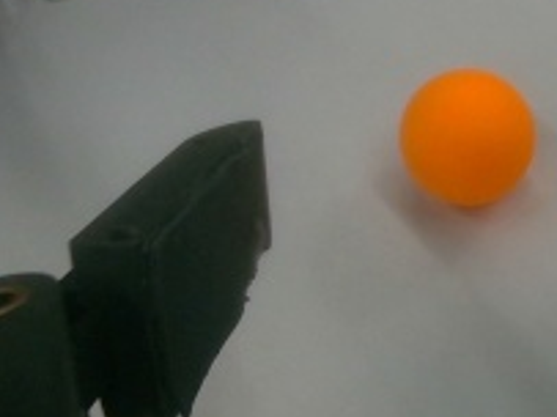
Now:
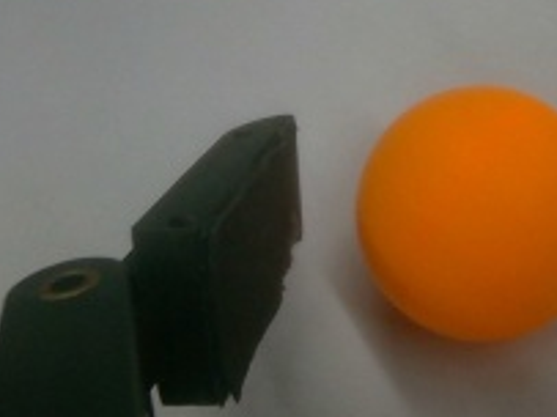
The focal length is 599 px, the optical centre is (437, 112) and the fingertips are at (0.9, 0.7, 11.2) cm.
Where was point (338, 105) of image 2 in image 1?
[377, 113]
